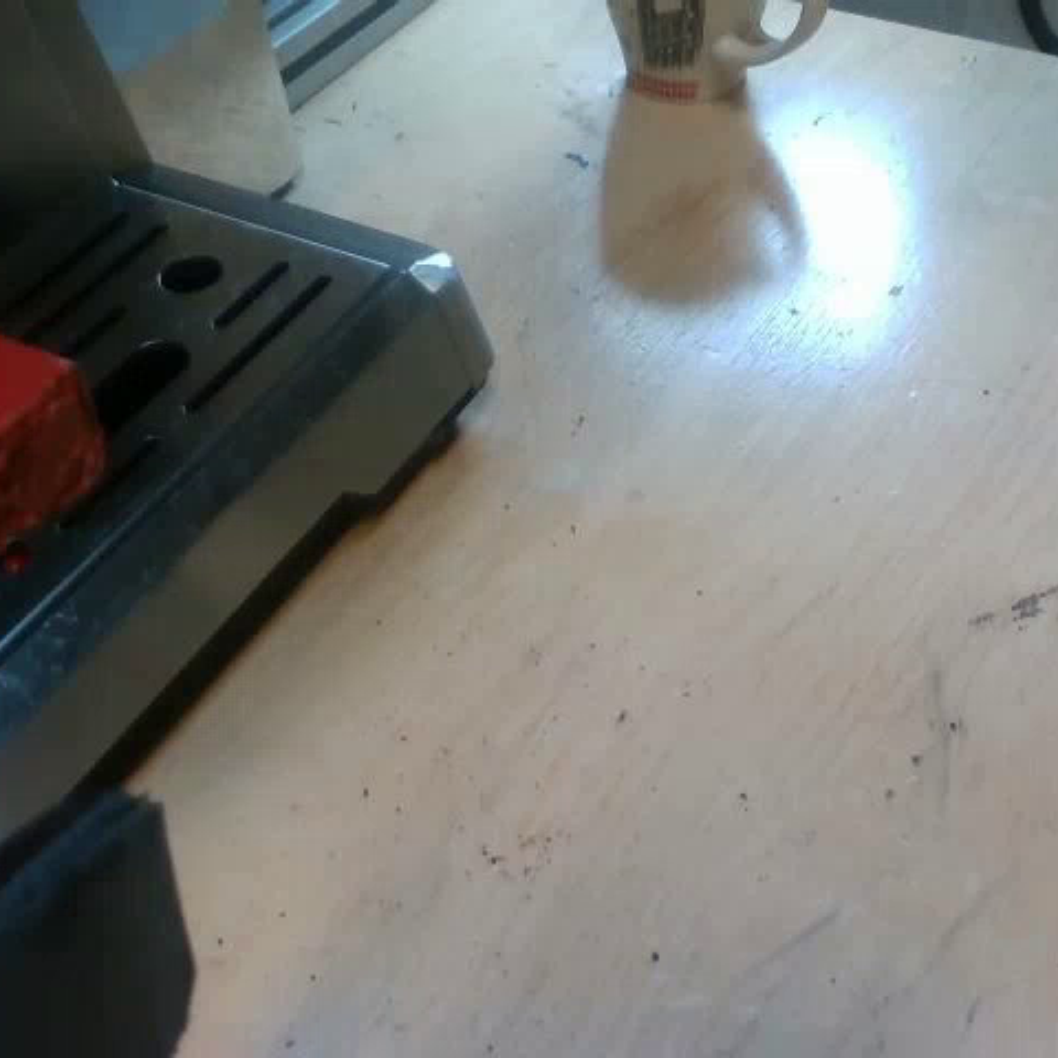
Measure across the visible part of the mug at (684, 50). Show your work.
Real size ≈ 7.1 cm
Endpoints: (622, 50), (794, 50)
Size in pixels = 794 − 622 = 172 px
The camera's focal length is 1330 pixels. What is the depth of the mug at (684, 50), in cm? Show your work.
Depth = focal length × real size ÷ size in pixels = 1330 × 7.1 ÷ 172 = 54.9 cm
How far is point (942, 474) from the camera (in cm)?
40.9
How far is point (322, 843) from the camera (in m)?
0.332
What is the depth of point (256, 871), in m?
0.328
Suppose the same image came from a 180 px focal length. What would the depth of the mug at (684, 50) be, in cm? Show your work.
Depth = focal length × real size ÷ size in pixels = 180 × 7.1 ÷ 172 = 7.4 cm
